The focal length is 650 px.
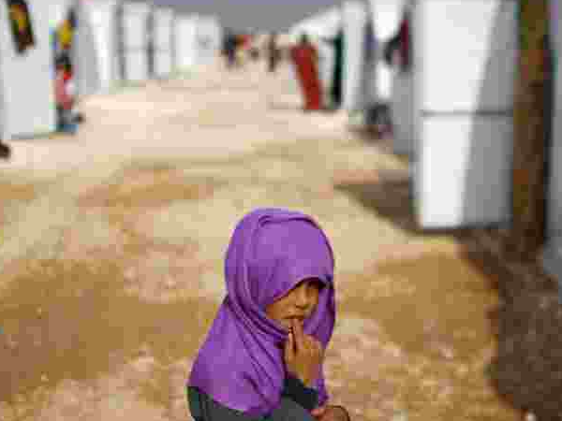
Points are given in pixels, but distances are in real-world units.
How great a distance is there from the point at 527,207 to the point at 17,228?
4887 mm

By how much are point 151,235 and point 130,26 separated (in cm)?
2038

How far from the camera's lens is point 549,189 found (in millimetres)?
5705

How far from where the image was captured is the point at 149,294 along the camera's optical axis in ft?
16.8

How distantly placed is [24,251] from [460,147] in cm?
429

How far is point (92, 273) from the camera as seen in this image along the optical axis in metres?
5.48

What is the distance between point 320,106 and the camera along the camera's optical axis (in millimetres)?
18297

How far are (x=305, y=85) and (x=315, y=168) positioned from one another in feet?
26.8

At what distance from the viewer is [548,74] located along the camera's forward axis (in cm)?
560

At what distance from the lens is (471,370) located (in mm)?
4190

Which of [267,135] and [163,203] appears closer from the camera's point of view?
[163,203]

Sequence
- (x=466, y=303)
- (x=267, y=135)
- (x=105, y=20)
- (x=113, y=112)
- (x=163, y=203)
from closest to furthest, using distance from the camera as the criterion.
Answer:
(x=466, y=303)
(x=163, y=203)
(x=267, y=135)
(x=113, y=112)
(x=105, y=20)

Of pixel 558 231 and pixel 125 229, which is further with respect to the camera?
pixel 125 229

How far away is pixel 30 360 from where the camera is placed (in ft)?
13.2

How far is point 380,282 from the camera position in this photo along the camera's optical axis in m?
5.61

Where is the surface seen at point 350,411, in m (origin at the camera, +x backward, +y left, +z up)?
(-3.66, -0.38, -1.10)

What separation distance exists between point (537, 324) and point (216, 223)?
3.44 m

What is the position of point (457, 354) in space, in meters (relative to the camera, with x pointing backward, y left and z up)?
(-4.41, -1.17, -0.95)

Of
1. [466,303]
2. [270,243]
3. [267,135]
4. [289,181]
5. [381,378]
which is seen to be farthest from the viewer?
[267,135]

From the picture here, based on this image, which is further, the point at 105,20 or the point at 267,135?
the point at 105,20

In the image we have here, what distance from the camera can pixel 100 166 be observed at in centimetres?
1014

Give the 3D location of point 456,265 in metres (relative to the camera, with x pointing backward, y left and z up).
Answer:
(-6.04, -1.61, -0.50)

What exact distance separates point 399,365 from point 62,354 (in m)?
2.13
